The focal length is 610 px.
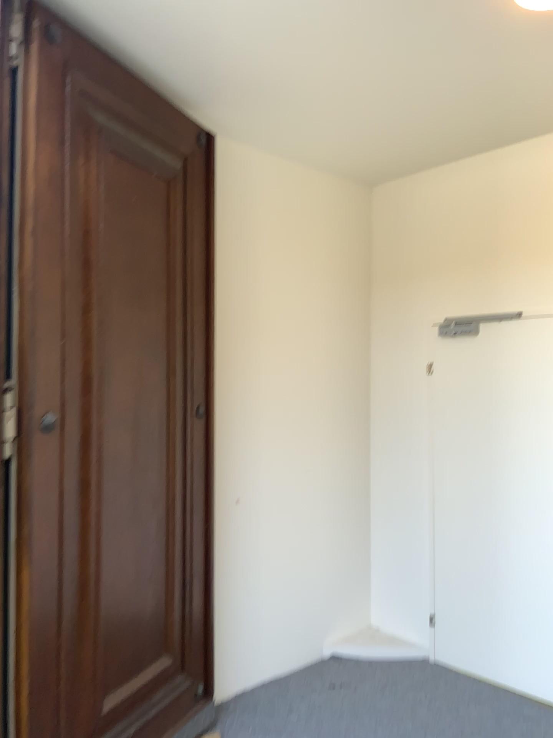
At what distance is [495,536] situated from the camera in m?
3.39

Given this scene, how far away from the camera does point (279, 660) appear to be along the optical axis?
3492 millimetres

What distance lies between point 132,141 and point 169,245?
450mm

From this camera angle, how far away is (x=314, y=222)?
3744mm

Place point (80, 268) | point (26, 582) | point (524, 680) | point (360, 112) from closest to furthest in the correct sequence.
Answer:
point (26, 582)
point (80, 268)
point (360, 112)
point (524, 680)

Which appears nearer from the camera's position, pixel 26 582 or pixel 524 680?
pixel 26 582

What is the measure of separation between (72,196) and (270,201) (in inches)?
63.9

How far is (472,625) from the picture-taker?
3479 mm

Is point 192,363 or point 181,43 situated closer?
point 181,43

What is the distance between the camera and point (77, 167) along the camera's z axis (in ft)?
6.86

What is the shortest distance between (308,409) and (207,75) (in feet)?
6.30

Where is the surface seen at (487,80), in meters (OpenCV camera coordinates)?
(0.91, -1.21, 2.65)

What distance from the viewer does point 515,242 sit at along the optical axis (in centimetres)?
336

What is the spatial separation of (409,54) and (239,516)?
7.72 feet

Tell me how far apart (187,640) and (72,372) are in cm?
140

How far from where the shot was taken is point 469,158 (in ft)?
11.6

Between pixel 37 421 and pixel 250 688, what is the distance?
2122 millimetres

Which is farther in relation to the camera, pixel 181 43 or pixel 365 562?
pixel 365 562

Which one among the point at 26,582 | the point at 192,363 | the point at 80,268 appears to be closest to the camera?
the point at 26,582

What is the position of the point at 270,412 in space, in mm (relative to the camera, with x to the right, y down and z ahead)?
(-26, 291, 3482)

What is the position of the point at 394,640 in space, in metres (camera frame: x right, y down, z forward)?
(0.74, 1.73, 3.80)

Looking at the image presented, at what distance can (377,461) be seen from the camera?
4023 millimetres

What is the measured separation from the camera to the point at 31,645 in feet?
6.22
